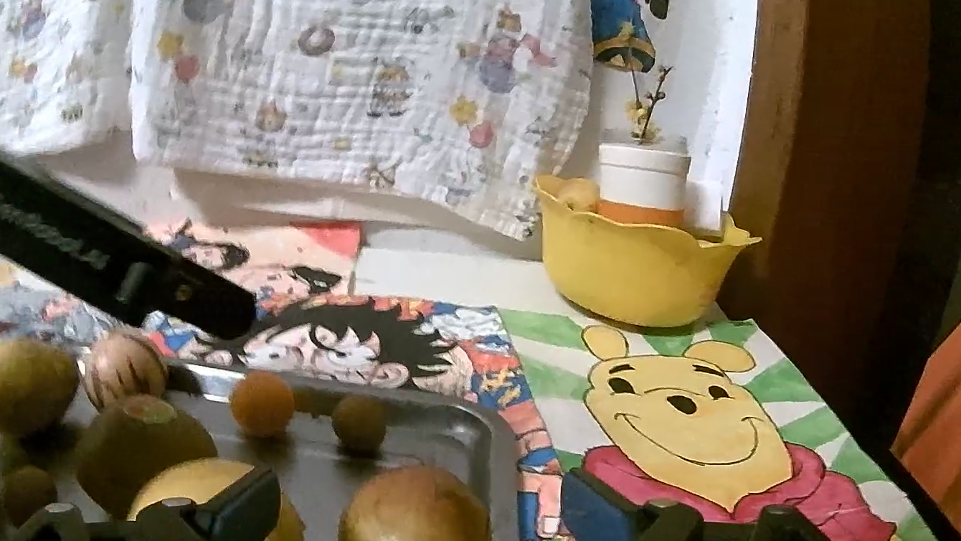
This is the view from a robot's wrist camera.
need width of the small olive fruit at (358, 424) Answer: 2.8 cm
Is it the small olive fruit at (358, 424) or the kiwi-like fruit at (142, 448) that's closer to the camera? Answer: the kiwi-like fruit
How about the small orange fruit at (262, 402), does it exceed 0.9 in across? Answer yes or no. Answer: yes
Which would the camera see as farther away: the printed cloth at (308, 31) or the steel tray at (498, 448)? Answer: the printed cloth
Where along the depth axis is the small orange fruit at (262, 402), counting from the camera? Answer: 26.1 cm
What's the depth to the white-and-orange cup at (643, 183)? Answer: 40.3 cm
